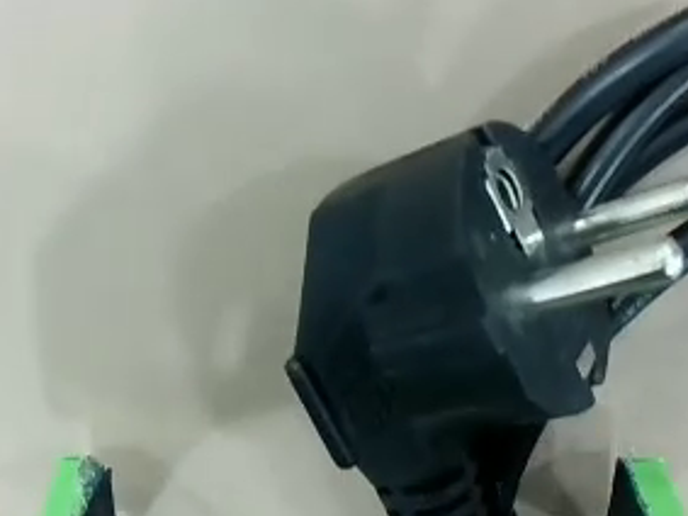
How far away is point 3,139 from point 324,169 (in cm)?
5.3

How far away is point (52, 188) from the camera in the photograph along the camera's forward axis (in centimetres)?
13.8

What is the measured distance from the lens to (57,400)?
148 mm

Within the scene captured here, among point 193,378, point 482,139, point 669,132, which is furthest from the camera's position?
point 193,378

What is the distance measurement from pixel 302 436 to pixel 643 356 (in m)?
0.06

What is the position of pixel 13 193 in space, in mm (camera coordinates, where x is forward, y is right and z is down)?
(138, -54, -11)

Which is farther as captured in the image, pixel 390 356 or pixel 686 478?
pixel 686 478

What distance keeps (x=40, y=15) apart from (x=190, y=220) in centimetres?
4.1

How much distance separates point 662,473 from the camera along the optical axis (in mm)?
131

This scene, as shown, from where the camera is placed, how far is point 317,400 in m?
0.12

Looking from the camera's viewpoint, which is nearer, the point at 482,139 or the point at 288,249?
the point at 482,139

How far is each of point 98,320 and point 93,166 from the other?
0.085 ft

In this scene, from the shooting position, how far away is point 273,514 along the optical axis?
154 mm

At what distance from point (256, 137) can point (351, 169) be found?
16 millimetres

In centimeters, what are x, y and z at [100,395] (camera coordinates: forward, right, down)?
(14.8, -4.2, 2.4)

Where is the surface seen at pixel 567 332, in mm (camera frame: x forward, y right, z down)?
(100, 26, 9)

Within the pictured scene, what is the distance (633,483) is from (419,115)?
0.07 m

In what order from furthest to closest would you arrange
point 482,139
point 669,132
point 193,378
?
point 193,378
point 669,132
point 482,139

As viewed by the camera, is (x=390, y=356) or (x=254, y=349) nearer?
(x=390, y=356)

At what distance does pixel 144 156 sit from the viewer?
137 mm

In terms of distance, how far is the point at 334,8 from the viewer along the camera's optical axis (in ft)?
0.43

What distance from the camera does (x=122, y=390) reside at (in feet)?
0.48

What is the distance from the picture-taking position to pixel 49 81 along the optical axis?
13.3 centimetres
